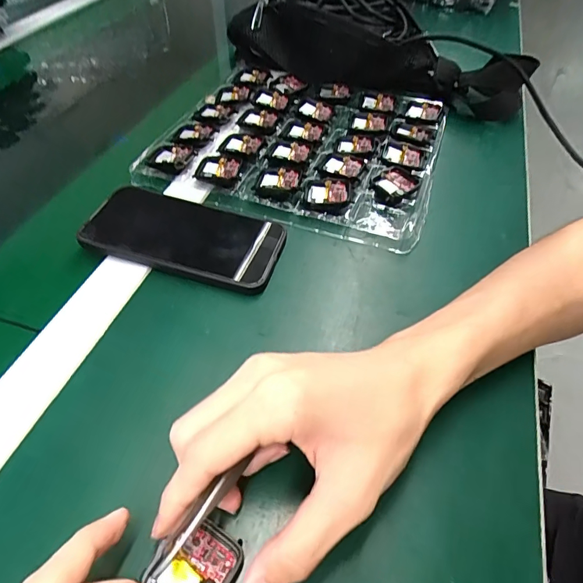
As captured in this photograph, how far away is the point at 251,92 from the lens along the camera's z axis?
0.528 metres

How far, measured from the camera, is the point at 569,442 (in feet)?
3.605

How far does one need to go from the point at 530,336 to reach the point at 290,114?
1.196ft

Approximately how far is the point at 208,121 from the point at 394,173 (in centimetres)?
21.9

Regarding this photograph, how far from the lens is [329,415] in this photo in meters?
0.204

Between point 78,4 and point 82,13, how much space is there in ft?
0.049

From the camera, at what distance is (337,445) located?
0.205 metres

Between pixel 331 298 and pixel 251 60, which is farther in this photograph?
pixel 251 60

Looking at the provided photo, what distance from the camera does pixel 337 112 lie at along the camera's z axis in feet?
1.665

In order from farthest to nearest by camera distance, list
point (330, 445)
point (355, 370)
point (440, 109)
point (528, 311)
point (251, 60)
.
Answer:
point (251, 60), point (440, 109), point (528, 311), point (355, 370), point (330, 445)

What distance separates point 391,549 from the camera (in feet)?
0.745

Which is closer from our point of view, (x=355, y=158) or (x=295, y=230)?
(x=295, y=230)

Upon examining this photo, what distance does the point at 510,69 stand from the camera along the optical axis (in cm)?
49.5

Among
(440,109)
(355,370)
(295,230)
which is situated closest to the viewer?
(355,370)

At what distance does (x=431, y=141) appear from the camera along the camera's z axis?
0.463 meters

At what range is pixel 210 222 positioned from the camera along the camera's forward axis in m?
0.379

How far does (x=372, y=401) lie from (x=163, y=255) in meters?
0.211

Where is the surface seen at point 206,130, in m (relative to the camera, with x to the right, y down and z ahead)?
(-0.094, -0.177, 0.471)

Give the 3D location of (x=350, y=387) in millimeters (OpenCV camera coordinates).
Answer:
(29, 48, 214)

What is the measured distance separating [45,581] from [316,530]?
110 millimetres

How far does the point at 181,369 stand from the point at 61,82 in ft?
2.894

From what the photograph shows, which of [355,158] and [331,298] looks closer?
[331,298]

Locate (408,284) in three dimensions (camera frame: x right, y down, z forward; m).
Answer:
(0.097, -0.006, 0.356)
